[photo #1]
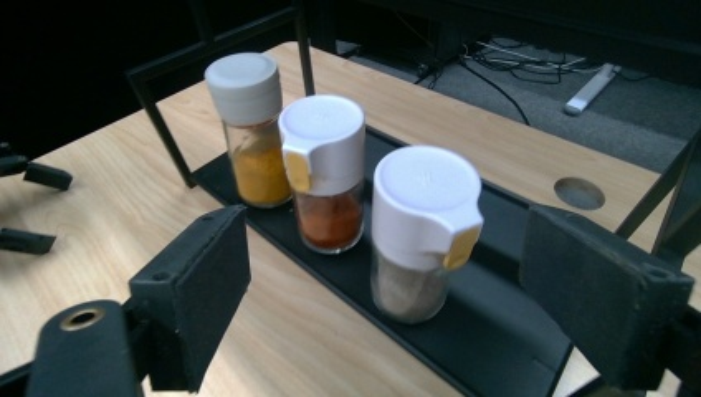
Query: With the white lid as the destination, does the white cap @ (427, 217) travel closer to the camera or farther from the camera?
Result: farther
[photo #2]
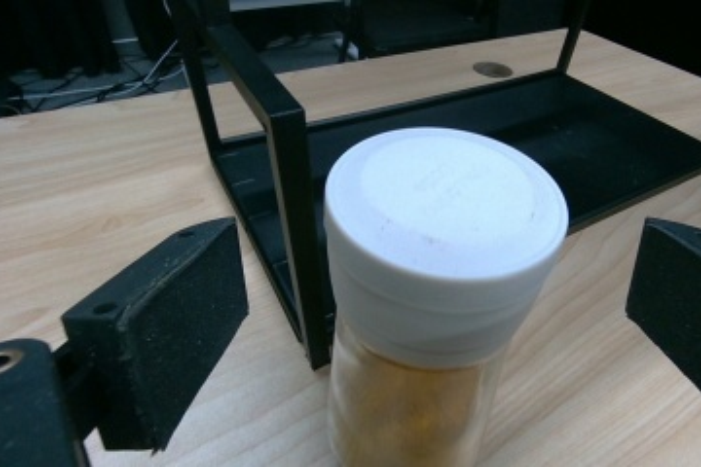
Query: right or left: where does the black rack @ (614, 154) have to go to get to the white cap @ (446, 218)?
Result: left
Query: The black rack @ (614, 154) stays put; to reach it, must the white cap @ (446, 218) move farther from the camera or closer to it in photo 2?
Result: farther
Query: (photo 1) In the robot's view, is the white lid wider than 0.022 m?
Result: yes
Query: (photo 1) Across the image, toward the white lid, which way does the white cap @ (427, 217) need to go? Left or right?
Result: left
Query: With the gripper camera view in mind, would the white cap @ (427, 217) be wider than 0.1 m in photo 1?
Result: no
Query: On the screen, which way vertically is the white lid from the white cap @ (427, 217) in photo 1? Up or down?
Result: up
